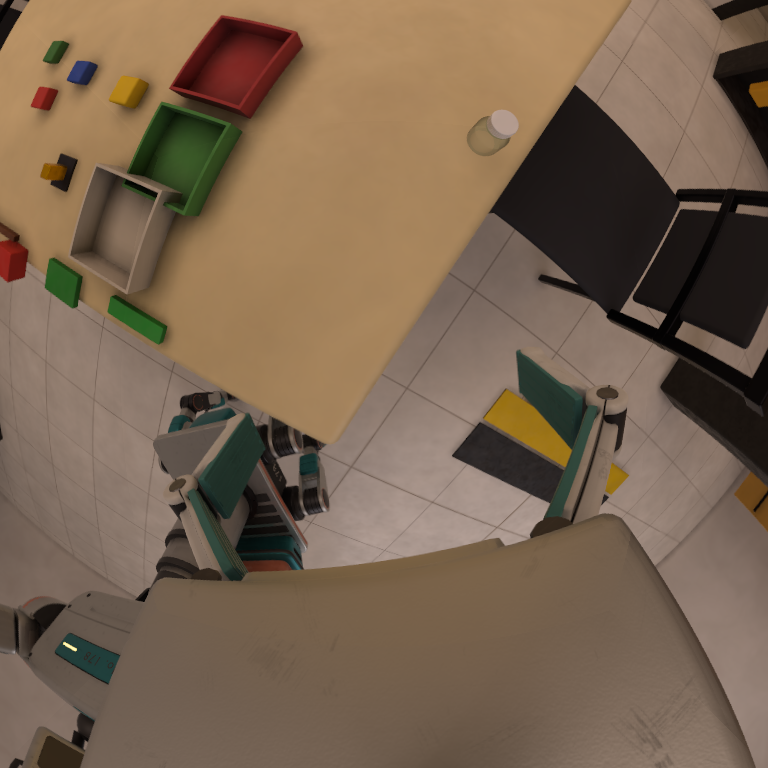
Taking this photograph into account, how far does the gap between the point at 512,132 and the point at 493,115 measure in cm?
2.7

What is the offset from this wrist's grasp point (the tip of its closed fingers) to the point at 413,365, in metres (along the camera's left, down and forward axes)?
(-0.112, -0.079, 1.086)

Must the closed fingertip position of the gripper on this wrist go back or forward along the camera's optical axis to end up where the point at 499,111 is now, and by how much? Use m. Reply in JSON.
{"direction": "forward", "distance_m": 0.082}

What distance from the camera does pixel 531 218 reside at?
0.623 metres

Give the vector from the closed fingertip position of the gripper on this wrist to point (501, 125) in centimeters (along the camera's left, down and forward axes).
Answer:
(-12.3, -27.9, 8.9)

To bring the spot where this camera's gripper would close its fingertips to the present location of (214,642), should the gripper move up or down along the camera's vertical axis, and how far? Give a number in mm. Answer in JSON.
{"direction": "down", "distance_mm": 33}

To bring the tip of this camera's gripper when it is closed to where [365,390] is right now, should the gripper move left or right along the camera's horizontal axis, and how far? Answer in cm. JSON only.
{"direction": "left", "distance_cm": 2.6}

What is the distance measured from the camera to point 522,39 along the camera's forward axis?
259mm

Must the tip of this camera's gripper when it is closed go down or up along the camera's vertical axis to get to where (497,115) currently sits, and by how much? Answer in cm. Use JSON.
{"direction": "up", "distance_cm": 29.0}

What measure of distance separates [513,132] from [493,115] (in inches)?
1.09

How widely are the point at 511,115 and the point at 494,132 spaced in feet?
0.096

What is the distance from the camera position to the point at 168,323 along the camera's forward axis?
1.405ft

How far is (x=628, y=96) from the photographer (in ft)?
2.477

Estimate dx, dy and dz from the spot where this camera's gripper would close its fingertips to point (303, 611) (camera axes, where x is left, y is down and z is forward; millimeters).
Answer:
(12, 27, -128)

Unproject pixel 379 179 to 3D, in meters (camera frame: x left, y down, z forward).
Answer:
(0.006, -0.252, 0.360)

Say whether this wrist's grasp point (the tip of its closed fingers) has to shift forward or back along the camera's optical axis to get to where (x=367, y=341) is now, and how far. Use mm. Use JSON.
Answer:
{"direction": "forward", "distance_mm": 276}

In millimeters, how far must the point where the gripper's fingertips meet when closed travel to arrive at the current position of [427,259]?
292

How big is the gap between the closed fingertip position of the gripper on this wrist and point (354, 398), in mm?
315

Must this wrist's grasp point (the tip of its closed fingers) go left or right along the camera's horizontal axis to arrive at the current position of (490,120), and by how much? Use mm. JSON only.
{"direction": "right", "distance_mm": 112}

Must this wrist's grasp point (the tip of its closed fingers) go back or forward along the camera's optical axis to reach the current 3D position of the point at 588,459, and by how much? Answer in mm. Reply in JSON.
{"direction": "back", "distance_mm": 91}
